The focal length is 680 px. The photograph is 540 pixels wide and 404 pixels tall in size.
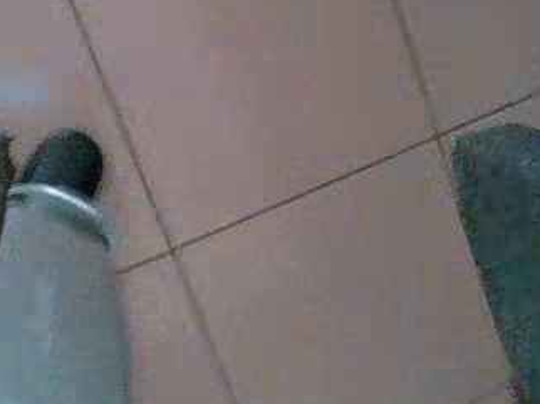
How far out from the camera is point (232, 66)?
2.101ft

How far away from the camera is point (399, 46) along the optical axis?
67.2cm

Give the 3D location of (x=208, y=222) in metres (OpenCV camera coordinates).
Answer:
(-0.061, 0.018, 0.665)

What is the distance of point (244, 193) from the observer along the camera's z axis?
66.8 cm

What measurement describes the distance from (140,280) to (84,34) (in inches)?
9.50

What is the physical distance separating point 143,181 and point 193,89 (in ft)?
0.330

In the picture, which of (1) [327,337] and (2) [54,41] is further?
(1) [327,337]

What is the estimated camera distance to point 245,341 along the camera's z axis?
69.7 cm

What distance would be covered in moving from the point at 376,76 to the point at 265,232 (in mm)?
189

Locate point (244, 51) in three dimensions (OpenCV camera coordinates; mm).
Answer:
(-25, -145, 640)

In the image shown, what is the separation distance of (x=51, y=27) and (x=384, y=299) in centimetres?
42.8

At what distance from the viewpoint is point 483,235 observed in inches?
3.73

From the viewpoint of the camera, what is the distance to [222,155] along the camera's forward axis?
0.656 meters

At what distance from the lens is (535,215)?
0.080 meters

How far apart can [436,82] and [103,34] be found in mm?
334

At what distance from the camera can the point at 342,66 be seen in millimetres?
664

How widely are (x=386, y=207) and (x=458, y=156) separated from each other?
60.8 cm

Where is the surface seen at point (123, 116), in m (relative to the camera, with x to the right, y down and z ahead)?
(-0.139, -0.081, 0.627)

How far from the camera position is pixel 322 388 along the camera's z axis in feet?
2.388
